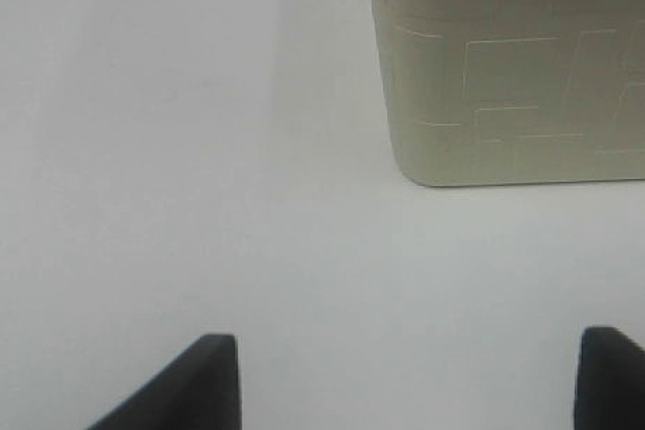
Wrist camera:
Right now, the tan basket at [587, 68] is 0.299 meters from the gripper tips.
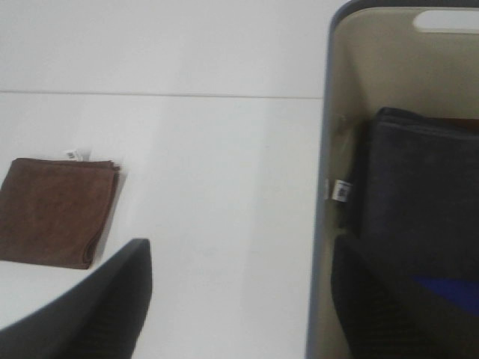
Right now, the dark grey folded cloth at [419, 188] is 0.371 meters from the gripper tips.
